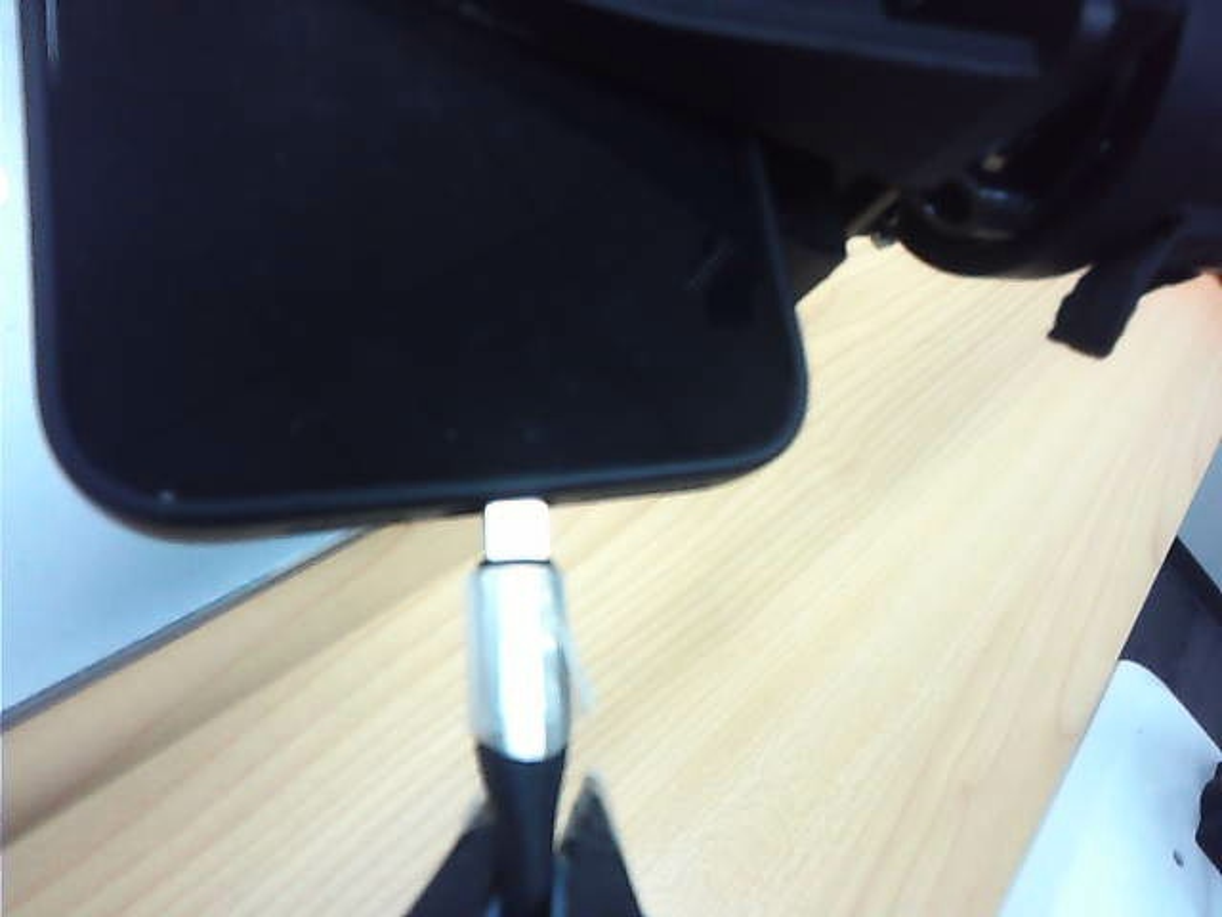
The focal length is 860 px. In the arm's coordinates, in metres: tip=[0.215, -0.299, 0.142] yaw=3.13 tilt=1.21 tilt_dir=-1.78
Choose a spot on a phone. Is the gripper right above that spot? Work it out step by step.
Phone: pixel (411, 247)
Going straight down, the gripper lands at: (542, 808)
Gap right in the picture ≈ -0.032 m
Gap up in the picture ≈ 0.045 m
Picture right, in the arm's axes = (cos(yaw), sin(yaw)) = (cos(3.13), sin(3.13)) = (-1.000, 0.012)
Picture up, in the arm's axes = (-sin(yaw), cos(yaw)) = (-0.012, -1.000)
Move = gap right × picture right + gap up × picture up = -0.032 × (-1.000, 0.012) + 0.045 × (-0.012, -1.000) = (0.031, -0.045) m
Goal = tip + move = (0.215, -0.299) + (0.031, -0.045) = (0.246, -0.344) m
Length of the move = √(0.031² + (-0.045)²) = 0.055 m
Lined up (within 0.02 m)? 0.055 ≥ 0.02, so no
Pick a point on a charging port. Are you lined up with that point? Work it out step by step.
Charging port: pixel (512, 486)
Going straight down, the gripper lands at: (542, 808)
Gap right in the picture ≈ -0.015 m
Gap up in the picture ≈ 0.023 m
Picture right, in the arm's axes = (cos(yaw), sin(yaw)) = (cos(3.13), sin(3.13)) = (-1.000, 0.012)
Picture up, in the arm's axes = (-sin(yaw), cos(yaw)) = (-0.012, -1.000)
Move = gap right × picture right + gap up × picture up = -0.015 × (-1.000, 0.012) + 0.023 × (-0.012, -1.000) = (0.015, -0.023) m
Goal = tip + move = (0.215, -0.299) + (0.015, -0.023) = (0.230, -0.322) m
Length of the move = √(0.015² + (-0.023)²) = 0.027 m
Lined up (within 0.02 m)? 0.027 ≥ 0.02, so no
